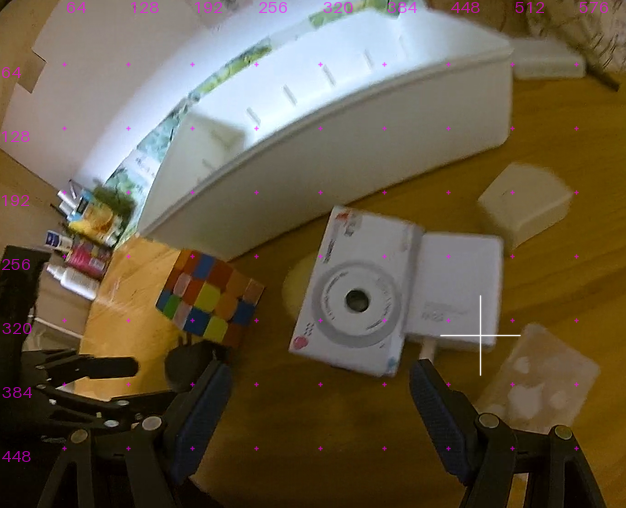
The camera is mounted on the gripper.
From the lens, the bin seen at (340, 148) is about 19.2cm away.
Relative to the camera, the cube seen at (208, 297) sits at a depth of 20.4cm.
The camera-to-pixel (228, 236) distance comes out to 25.4cm.
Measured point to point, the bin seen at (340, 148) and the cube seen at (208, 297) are 14.6cm apart.
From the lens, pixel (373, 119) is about 17.2cm away.
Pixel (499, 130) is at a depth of 18.4cm.
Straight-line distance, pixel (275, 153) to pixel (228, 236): 10.3cm.
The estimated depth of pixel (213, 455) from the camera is 19.3cm.
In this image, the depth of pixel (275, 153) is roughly 18.2cm.
